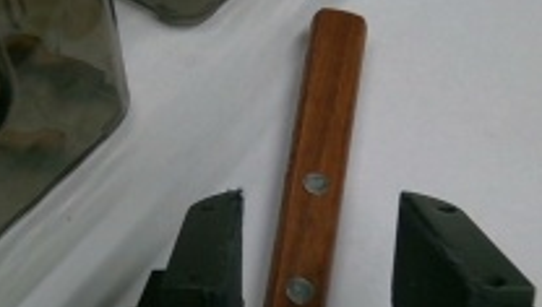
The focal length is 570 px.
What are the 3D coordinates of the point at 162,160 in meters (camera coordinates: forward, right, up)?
(0.146, -0.028, -0.002)

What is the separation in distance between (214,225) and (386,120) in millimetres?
87

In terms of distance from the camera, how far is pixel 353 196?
5.70 inches

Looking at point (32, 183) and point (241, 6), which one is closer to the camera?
point (32, 183)

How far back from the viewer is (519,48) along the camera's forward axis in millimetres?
183

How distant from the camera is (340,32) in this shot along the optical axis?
164 millimetres

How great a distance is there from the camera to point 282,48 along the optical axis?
0.567 ft

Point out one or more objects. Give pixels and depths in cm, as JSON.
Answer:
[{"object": "wooden-handled knife", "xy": [308, 204], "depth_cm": 13.2}]

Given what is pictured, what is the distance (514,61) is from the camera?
17.9cm

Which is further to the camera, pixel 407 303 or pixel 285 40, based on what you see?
pixel 285 40

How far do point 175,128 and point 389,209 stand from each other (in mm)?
60

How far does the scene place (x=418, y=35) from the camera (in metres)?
0.182

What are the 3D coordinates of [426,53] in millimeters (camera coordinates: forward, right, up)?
(177, 48, 30)

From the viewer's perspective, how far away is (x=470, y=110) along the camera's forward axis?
16.5cm

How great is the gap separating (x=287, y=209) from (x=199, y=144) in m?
0.034

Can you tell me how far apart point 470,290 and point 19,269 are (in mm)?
100

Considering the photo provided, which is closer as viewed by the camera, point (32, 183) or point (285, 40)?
point (32, 183)

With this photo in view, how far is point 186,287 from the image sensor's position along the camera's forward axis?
0.070 m
